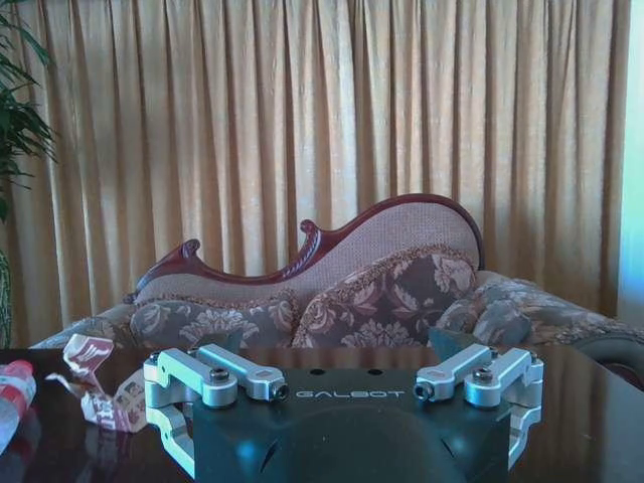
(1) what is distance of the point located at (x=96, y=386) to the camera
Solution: About 0.42 m.
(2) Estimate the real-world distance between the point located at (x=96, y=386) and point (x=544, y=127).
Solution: Close to 2.56 m.
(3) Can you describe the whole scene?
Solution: A gripper reaches over a dark, shiny table, with a crumpled pink and white piece of packaging and part of a bottle on the left. Behind the table is an ornate sofa with carved wooden trim and floral cushions. Long curtains hang across the back, and some green leaves show at the left edge.
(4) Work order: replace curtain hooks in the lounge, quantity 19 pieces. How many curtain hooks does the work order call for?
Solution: The work order calls for 19 pieces.
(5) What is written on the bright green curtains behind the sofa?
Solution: The curtains are beige, with no visible writing.
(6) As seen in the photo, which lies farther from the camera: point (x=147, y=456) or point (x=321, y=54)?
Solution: point (x=321, y=54)
